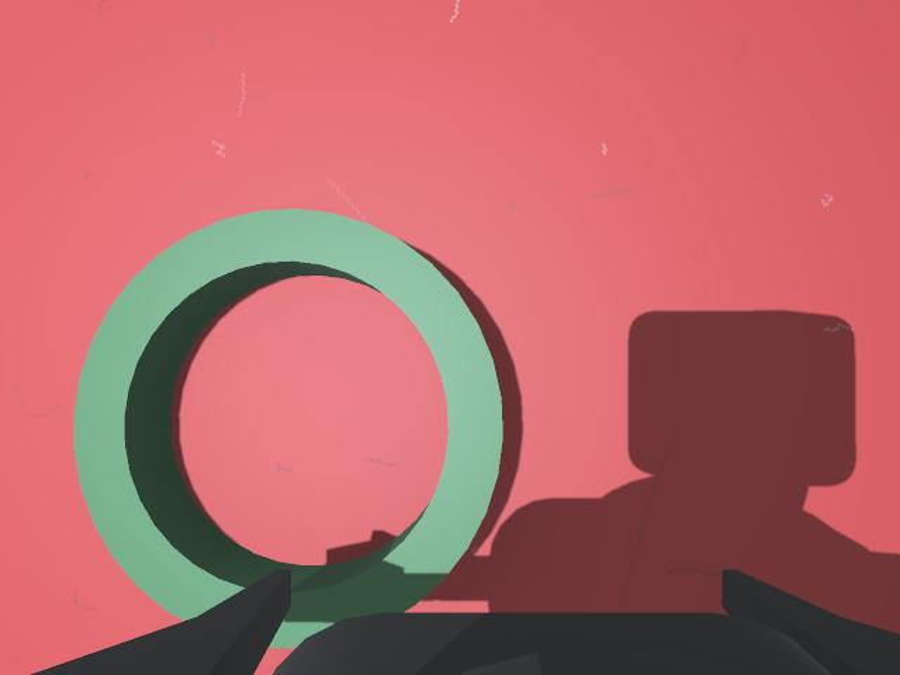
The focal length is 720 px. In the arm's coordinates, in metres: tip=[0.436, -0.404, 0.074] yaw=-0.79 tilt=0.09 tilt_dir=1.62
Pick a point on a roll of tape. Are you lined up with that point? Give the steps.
Roll of tape: at (141, 402)
Spot straight below the gripper: (504, 532)
Offset right in the picture: about -0.088 m
Offset up in the picture: about 0.034 m
Picture right, in the arm's axes = (cos(yaw), sin(yaw)) = (cos(-0.79), sin(-0.79)) = (0.704, -0.710)
Picture up, in the arm's axes = (-sin(yaw), cos(yaw)) = (0.710, 0.704)
Move = offset right * picture right + offset up * picture up = -0.088 * (0.704, -0.710) + 0.034 * (0.710, 0.704) = (-0.038, 0.086) m
Goal = tip + move = (0.436, -0.404) + (-0.038, 0.086) = (0.398, -0.318) m
Length of the move = sqrt((-0.038)^2 + 0.086^2) = 0.094 m
Lined up (within 0.02 m)? 0.094 >= 0.02, so no
